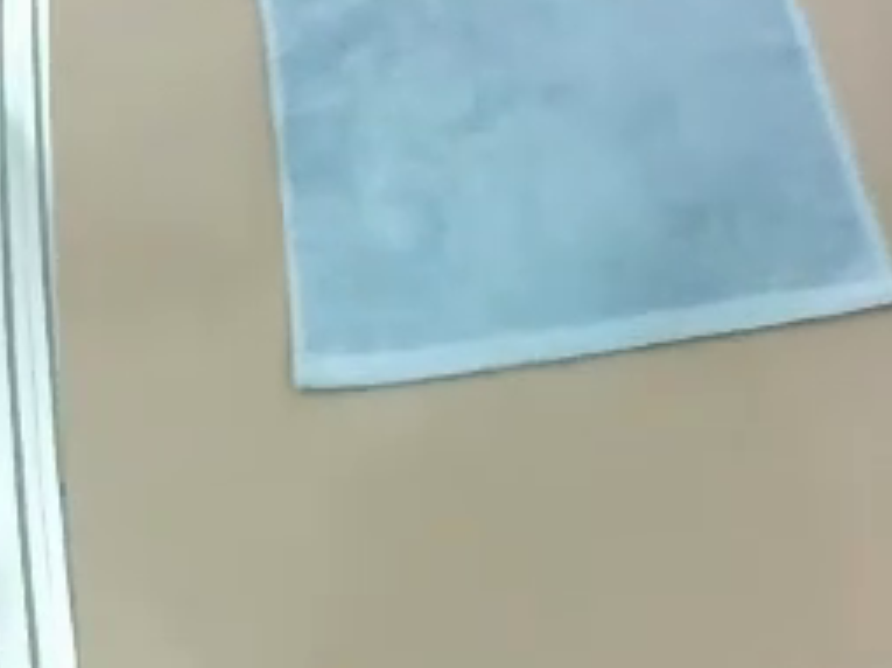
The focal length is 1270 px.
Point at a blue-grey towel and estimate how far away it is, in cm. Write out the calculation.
Position in the image: (564, 145)
Endpoints: (280, 156), (820, 76)
Span in the image = √((820 - 280)² + (156 - 76)²) = 546 px
Physical span ≈ 33.4 cm
Depth = focal length · physical span / span in the image = 1270 · 33.4 / 546 = 77.7 cm
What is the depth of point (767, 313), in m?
0.677
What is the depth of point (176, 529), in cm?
66.3
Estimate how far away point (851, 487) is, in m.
0.638
